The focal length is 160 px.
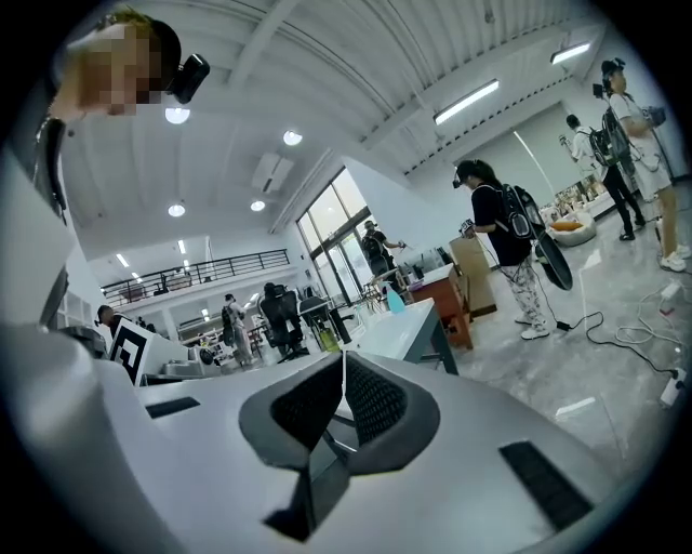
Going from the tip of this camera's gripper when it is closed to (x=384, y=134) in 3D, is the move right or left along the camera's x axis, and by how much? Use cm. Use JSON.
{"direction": "right", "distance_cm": 53.4}

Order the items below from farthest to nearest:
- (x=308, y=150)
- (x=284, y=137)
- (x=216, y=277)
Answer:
1. (x=216, y=277)
2. (x=308, y=150)
3. (x=284, y=137)

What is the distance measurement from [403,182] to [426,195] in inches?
24.16

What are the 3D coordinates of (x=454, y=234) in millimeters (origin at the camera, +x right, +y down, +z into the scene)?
(2395, -886, 3176)

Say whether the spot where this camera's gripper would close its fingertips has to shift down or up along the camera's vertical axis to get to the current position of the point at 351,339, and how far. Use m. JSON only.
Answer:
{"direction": "down", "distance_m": 0.265}

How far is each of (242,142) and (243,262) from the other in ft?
14.473

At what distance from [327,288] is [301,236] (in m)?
2.567

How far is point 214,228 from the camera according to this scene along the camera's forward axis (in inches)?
217.09

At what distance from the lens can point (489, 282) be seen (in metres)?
2.207

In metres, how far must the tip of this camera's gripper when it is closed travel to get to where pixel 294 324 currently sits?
2.241

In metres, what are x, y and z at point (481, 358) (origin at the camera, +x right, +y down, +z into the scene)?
(1.121, 0.698, 1.035)

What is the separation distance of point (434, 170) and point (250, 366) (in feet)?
19.278

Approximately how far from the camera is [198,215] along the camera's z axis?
4990 mm

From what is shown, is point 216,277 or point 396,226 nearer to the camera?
point 396,226

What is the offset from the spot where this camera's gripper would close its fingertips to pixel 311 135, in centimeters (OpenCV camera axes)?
(-37.8, -161.5, 139.4)

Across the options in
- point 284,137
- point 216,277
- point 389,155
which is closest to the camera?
point 389,155

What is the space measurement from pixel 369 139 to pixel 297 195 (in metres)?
4.358

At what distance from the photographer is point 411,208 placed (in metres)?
3.688

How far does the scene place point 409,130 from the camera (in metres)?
2.070

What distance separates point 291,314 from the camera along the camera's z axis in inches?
84.80

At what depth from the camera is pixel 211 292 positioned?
4.821 meters

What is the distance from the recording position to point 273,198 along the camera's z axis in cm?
631.9

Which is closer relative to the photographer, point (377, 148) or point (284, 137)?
point (377, 148)

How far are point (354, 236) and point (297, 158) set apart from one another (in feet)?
11.113

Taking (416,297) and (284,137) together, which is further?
(284,137)

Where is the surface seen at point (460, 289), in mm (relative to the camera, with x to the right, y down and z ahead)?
(1185, 157, 1499)

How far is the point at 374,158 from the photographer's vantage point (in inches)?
89.63
